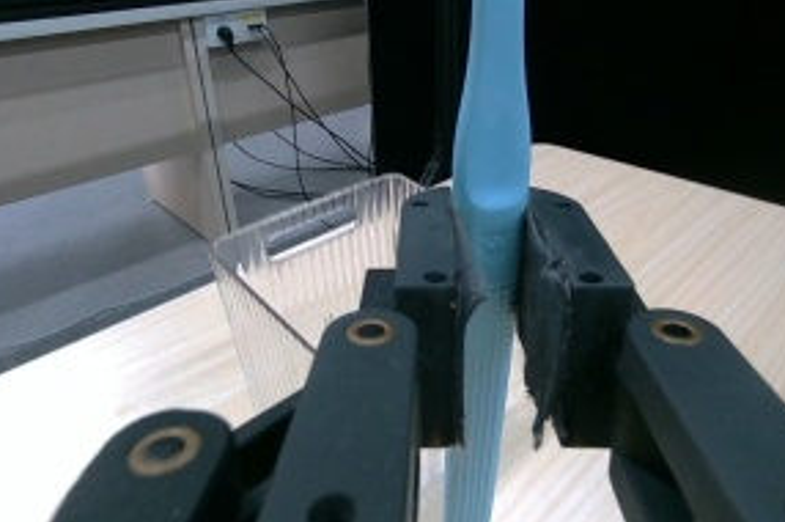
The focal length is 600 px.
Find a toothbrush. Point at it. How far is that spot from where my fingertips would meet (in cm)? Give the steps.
Where the fingertips would meet: at (493, 229), depth: about 11.2 cm
Toothbrush: at (492, 133), depth: about 8.8 cm
Ahead = object depth - fingertip depth = 8.8 - 11.2 = -2.4 cm
Right of the fingertips: about -0.2 cm
Down from the fingertips: about -1.6 cm
Total distance = sqrt(ahead^2 + right^2 + down^2) = sqrt((-2.4)^2 + (-0.2)^2 + (-1.6)^2) = 2.9 cm
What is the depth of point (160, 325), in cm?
38.3
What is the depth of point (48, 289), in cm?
143.6
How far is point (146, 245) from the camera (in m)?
1.63
